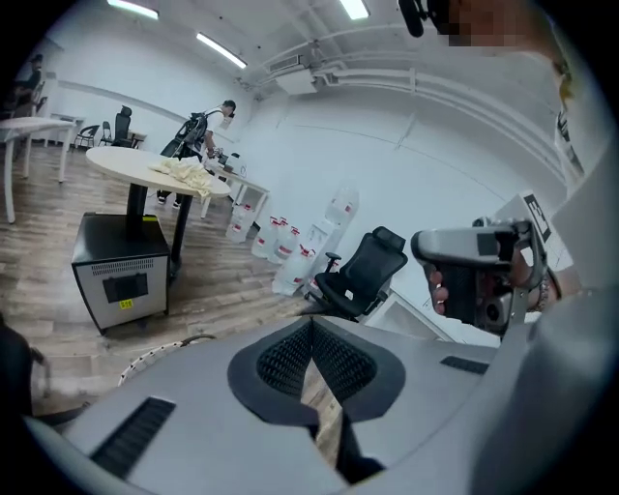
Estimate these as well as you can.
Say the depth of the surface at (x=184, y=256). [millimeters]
1180 mm
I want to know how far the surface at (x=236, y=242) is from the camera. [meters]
2.007 m
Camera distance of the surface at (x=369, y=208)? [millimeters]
1742 mm
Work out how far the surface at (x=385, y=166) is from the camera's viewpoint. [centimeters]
165.0 cm
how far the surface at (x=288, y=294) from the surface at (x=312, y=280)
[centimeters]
33.5 cm
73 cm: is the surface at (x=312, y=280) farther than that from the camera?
yes
